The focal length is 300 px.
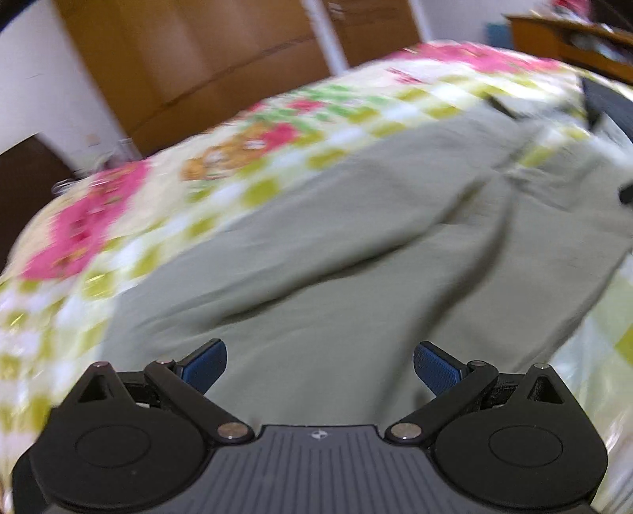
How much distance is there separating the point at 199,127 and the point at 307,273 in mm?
2176

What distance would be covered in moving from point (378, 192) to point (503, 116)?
261 mm

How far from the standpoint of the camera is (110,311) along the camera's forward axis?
14.46 inches

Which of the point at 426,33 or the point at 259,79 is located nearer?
the point at 259,79

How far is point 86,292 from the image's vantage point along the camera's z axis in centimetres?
39.0

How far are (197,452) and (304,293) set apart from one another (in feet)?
0.629

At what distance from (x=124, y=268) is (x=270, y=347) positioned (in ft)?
1.210

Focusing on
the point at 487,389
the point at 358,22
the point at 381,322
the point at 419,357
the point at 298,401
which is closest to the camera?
the point at 487,389

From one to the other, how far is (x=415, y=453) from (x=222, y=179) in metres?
0.553

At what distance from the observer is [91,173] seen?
1.122m

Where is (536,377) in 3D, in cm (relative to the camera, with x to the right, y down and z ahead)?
(7.1, 3.3, 7.3)

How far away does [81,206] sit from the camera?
0.705m

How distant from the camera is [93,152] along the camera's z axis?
1373 millimetres

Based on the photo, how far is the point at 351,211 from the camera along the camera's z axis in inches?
11.79

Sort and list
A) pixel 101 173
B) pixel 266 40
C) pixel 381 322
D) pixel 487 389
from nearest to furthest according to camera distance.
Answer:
1. pixel 487 389
2. pixel 381 322
3. pixel 101 173
4. pixel 266 40

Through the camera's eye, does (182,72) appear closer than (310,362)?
No

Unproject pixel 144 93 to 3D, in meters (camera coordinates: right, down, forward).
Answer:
(-1.294, -1.348, 1.600)

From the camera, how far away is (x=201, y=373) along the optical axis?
0.113 m

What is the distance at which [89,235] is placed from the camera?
632 mm

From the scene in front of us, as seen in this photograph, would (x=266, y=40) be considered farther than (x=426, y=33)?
No

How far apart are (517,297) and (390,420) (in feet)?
0.400

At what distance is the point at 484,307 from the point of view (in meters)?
0.181

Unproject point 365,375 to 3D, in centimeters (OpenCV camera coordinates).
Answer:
(3.0, 6.5, 18.1)
